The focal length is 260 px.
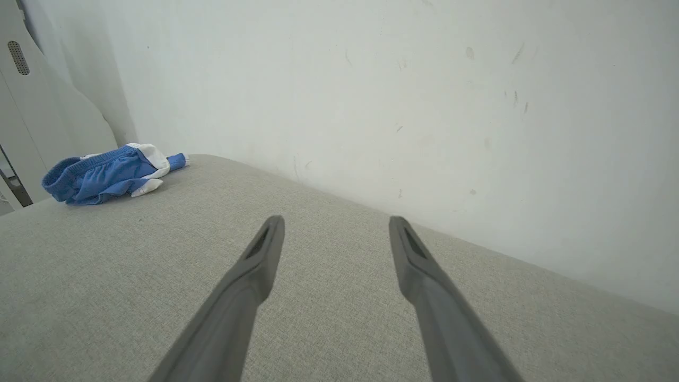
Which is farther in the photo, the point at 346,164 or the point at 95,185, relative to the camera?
the point at 346,164

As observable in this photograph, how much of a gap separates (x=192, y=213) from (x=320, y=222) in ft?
0.612

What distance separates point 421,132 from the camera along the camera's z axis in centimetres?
46.0

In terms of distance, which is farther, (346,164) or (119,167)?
(346,164)

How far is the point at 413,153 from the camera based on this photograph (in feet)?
1.584

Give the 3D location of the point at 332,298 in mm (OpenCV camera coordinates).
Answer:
(-7, 89, 263)

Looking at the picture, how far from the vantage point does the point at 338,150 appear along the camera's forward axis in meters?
0.563

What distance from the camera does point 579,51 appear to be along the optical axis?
316 millimetres

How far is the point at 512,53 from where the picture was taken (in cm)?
35.1

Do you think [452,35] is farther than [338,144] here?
No

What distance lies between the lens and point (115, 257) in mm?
292

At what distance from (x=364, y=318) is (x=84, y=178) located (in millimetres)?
452

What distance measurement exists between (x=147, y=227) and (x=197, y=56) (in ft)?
1.738

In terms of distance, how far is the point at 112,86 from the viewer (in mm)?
925

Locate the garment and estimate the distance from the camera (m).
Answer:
(109, 174), 0.387 m

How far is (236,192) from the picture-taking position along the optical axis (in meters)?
0.447

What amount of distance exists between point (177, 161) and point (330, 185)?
32.2 centimetres

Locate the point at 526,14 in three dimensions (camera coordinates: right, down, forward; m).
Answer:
(0.245, -0.258, 0.327)
